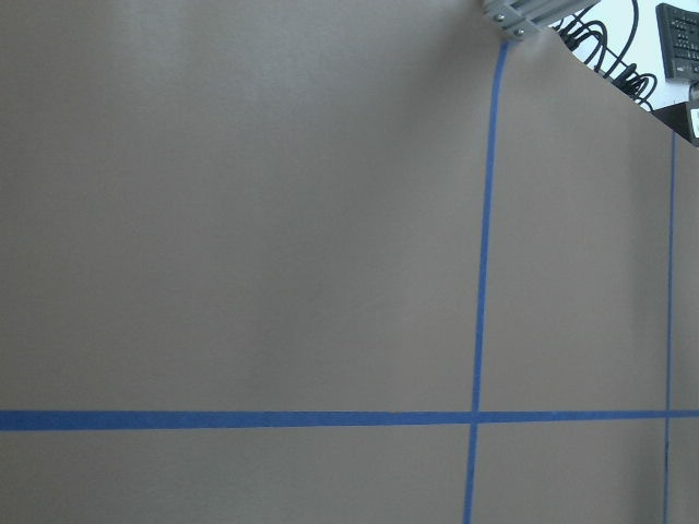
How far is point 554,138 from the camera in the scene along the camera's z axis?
1.780ft

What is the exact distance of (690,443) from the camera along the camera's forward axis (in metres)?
0.709

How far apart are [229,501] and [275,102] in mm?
259

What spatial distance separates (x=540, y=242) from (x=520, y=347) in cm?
11.0

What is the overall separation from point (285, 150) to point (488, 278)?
0.751 feet

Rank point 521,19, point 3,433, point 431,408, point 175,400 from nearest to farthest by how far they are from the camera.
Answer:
point 3,433 < point 175,400 < point 431,408 < point 521,19

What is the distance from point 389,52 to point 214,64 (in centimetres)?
15.3

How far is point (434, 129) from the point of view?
0.434 meters

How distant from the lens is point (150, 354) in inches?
11.30

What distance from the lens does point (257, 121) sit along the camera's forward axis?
335mm

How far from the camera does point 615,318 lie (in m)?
0.600

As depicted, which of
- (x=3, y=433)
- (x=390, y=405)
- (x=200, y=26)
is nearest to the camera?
(x=3, y=433)

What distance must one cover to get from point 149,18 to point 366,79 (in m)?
0.162

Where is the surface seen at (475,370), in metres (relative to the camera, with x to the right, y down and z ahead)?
(0.111, 0.094, 0.449)

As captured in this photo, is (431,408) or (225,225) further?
(431,408)

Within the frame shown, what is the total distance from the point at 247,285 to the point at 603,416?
1.508 feet

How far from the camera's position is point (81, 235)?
270 millimetres

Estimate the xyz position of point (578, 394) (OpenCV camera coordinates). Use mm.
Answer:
(245, 140, 544)

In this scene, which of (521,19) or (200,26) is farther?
(521,19)

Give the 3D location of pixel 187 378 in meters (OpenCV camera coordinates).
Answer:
(-0.096, 0.067, 0.299)

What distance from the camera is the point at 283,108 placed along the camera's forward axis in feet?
1.140

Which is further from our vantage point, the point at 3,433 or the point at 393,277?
the point at 393,277

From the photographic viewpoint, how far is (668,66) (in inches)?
37.90
